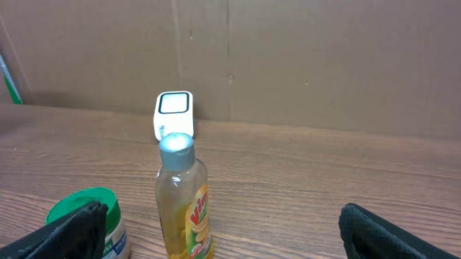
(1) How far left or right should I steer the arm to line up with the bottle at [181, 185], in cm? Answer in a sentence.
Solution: In the left-right direction, the bottle at [181, 185] is displaced from the claw by 4.3 cm left.
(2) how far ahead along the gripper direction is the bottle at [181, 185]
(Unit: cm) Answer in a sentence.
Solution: For the fingertips to be even with the bottle at [181, 185], the arm must advance 9.8 cm.
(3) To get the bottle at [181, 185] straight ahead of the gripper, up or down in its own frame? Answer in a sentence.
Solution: In the gripper frame, the vertical direction toward the bottle at [181, 185] is down.
